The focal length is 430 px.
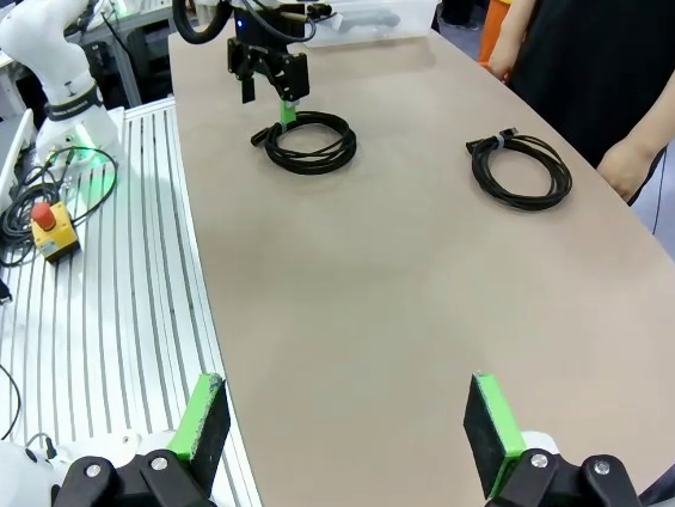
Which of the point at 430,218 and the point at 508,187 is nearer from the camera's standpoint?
the point at 430,218

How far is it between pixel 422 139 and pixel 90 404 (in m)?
0.618

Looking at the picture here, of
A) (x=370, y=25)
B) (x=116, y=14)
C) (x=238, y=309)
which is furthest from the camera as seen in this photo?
(x=116, y=14)

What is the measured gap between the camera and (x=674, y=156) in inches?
86.02

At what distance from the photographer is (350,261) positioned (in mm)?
477

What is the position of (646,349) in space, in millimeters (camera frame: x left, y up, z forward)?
(-359, -107, 398)

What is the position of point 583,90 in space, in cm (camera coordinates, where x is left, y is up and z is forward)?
(-45.3, 30.6, 66.6)

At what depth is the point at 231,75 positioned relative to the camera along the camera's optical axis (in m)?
0.756

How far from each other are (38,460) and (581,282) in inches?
23.68

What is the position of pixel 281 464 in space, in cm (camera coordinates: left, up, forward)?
(4.9, -18.2, 33.9)

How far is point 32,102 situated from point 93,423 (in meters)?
2.190

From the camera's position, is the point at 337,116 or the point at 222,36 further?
the point at 222,36

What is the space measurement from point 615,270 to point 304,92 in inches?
18.41

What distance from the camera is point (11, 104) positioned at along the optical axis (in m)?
1.605

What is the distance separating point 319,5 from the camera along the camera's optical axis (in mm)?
483

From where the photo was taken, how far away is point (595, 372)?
15.20 inches

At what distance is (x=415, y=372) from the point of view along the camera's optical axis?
15.51 inches

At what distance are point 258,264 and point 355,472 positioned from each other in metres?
0.247

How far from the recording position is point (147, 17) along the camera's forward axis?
1.607 meters

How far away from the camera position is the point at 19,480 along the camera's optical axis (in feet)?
0.782

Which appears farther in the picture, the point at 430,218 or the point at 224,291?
the point at 430,218

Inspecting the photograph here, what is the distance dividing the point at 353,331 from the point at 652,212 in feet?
7.198

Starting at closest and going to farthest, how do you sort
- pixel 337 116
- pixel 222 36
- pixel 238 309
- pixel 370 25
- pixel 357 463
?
pixel 357 463, pixel 238 309, pixel 337 116, pixel 370 25, pixel 222 36
